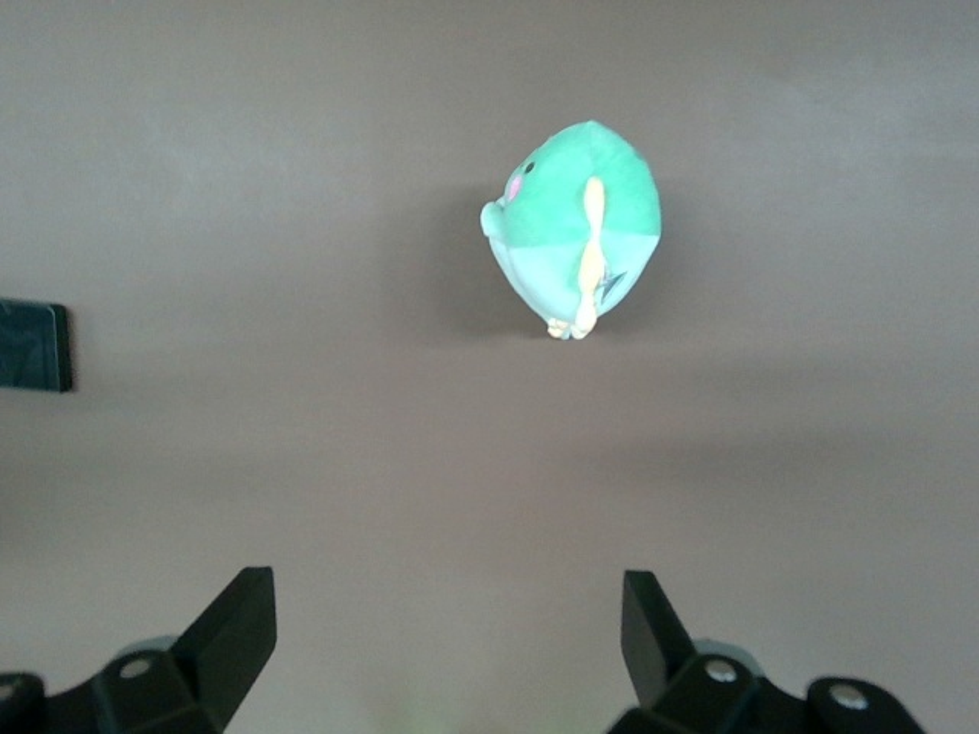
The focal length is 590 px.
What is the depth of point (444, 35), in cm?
49.8
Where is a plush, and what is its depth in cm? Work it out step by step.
Pixel: (572, 228)
Edge pixels: (517, 167), (634, 284)
Size in the image = sqrt((634 - 517)^2 + (284 - 167)^2) = 165 px
True size ≈ 10.6 cm
Distance = focal length * true size / size in the image = 590 * 10.6 / 165 = 37.9 cm
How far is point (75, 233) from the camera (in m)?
0.535
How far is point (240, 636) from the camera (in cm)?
13.0
